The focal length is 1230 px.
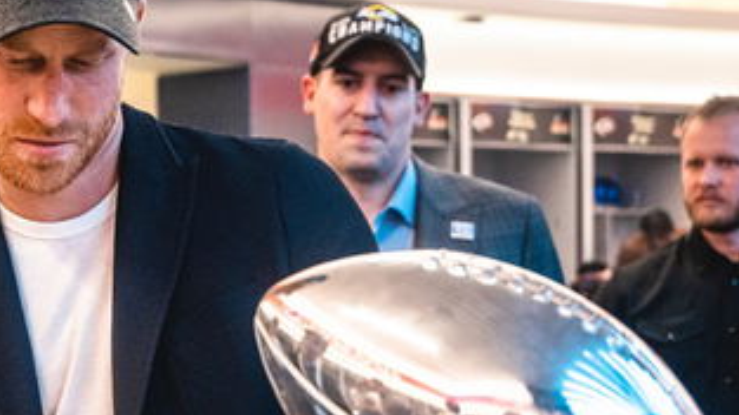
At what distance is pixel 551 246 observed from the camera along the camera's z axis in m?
2.10

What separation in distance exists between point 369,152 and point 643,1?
6.29 m

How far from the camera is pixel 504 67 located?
8187mm

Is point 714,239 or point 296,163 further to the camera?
point 714,239

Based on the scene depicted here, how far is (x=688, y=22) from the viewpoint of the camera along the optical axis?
788 centimetres

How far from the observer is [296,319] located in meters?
0.66

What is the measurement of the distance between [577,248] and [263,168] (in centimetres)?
743

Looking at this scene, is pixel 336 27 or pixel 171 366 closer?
pixel 171 366

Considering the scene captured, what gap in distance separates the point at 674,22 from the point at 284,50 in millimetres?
2623

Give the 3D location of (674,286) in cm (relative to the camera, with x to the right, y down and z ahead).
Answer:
(57, 15, 240)

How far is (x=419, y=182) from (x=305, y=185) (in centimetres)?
118

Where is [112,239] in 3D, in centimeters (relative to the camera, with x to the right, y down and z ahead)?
(-21, 3, 101)

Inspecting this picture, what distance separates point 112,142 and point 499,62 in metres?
7.26

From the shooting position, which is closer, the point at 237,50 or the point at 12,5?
the point at 12,5

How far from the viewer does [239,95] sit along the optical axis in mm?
6558

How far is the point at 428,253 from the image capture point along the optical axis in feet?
2.26

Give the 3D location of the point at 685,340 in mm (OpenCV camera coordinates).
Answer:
(571, 244, 2299)

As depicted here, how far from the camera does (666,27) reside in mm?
7892

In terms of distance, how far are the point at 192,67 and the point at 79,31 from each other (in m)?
5.75

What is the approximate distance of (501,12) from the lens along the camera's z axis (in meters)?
7.18

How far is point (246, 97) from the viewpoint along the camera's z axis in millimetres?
6526

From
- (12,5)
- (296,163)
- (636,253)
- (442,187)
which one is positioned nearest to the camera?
(12,5)

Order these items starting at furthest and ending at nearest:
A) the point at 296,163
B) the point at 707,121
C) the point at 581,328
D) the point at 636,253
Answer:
the point at 636,253 > the point at 707,121 > the point at 296,163 > the point at 581,328
